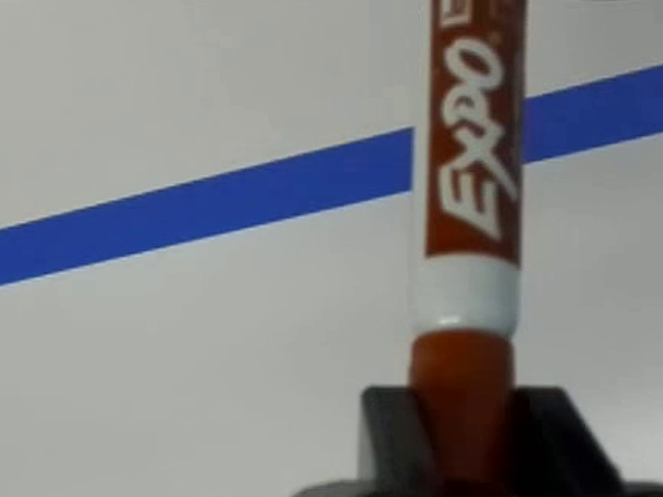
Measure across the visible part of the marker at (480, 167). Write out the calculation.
True size: about 1.7 cm
Opposite edges: (415, 166), (521, 169)
Size in the image = sqrt((521 - 415)^2 + (169 - 166)^2) = 106 px
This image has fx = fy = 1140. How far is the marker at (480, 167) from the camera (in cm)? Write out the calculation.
Depth = focal length * true size / size in the image = 1140 * 1.7 / 106 = 18.3 cm
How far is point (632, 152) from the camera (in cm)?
36.9
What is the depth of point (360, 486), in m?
0.14
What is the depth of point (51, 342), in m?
0.45
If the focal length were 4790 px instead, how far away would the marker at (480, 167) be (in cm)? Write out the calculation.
Depth = focal length * true size / size in the image = 4790 * 1.7 / 106 = 76.8 cm
